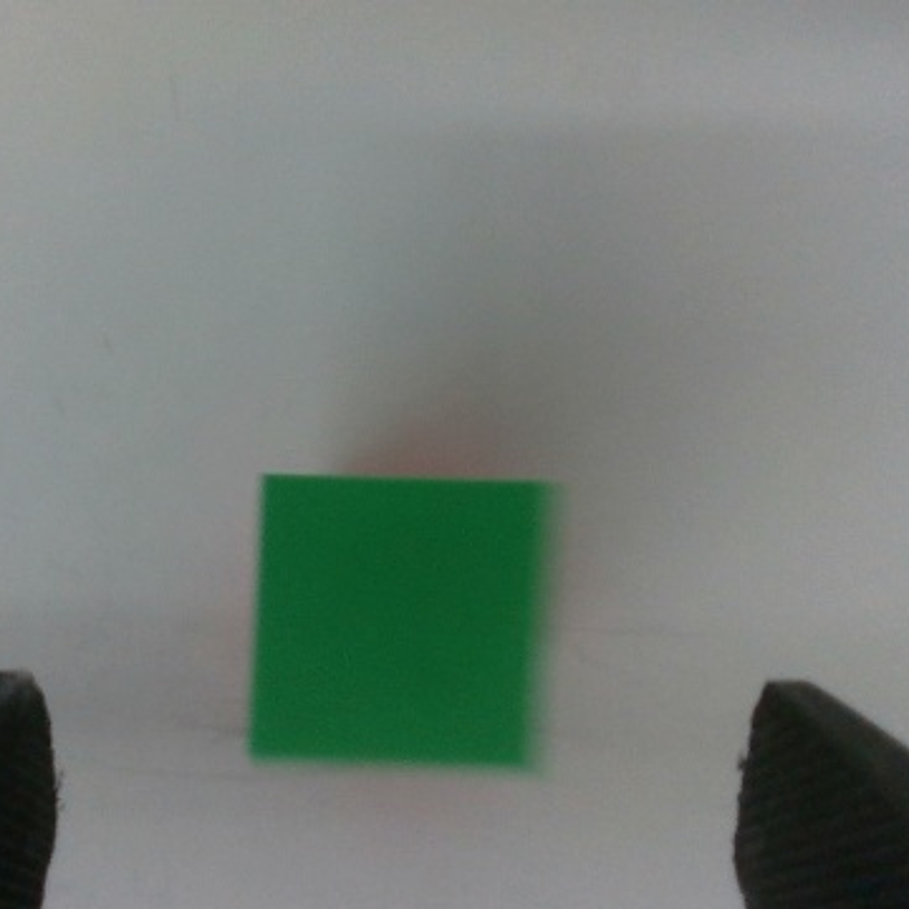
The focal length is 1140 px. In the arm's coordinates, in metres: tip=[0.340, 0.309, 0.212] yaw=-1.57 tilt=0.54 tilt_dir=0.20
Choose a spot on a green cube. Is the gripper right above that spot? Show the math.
Green cube: at (400, 571)
Going straight down, the gripper lands at: (429, 714)
Error right in the image ≈ -0.006 m
Error up in the image ≈ 0.025 m
Image right, in the arm's axes = (cos(yaw), sin(yaw)) = (cos(-1.57), sin(-1.57)) = (0.001, -1.000)
Image up, in the arm's axes = (-sin(yaw), cos(yaw)) = (1.000, 0.001)
Move = error right × image right + error up × image up = -0.006 × (0.001, -1.000) + 0.025 × (1.000, 0.001) = (0.025, 0.006) m
Goal = tip + move = (0.340, 0.309) + (0.025, 0.006) = (0.365, 0.315) m
Distance to move = √(0.025² + 0.006²) = 0.026 m
Lined up (within 0.02 m)? 0.026 ≥ 0.02, so no
